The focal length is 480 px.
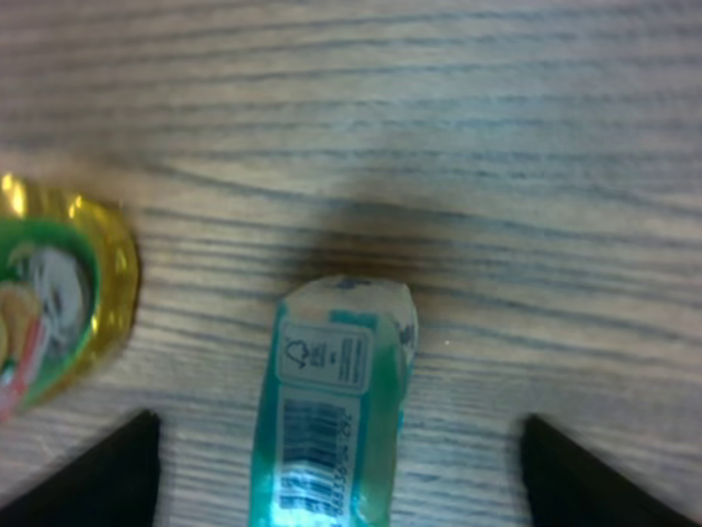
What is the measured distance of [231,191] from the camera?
143mm

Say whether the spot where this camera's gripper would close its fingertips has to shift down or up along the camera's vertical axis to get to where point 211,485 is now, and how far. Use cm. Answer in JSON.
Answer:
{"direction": "down", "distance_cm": 3.6}

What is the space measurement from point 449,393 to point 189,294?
0.085 m

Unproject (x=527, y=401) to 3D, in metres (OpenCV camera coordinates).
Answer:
(0.052, 0.041, 0.138)

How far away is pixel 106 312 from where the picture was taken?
0.439 feet

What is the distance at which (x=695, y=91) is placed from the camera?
12.7 centimetres

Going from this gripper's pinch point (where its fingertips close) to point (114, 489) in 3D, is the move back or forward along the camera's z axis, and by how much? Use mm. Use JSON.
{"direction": "back", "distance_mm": 21}

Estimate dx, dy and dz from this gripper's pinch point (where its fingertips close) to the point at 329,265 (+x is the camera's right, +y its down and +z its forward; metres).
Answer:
(-0.006, -0.034, 0.046)

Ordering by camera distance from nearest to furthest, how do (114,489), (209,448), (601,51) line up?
1. (114,489)
2. (601,51)
3. (209,448)

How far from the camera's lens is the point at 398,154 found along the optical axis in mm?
136

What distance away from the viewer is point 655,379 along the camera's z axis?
0.440 ft

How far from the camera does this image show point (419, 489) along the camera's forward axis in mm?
144

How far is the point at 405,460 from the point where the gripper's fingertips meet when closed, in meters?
0.058

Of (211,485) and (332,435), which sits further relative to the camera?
(211,485)

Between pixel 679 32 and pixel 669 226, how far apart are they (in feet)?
0.171

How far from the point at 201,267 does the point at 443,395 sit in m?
0.083

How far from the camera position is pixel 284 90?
0.138 m

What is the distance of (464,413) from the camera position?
5.54 inches

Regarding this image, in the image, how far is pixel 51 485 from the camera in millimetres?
64

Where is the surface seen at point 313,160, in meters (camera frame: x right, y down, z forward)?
(-0.011, -0.030, 0.139)

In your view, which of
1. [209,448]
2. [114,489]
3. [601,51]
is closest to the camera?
[114,489]

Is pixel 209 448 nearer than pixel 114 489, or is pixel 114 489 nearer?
pixel 114 489

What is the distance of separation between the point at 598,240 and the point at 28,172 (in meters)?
0.174

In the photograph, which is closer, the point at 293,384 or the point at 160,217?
the point at 293,384

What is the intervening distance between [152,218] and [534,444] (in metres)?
0.121

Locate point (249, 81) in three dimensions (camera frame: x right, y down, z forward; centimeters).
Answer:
(-3.0, -5.4, 13.9)

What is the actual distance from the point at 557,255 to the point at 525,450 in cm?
6.5
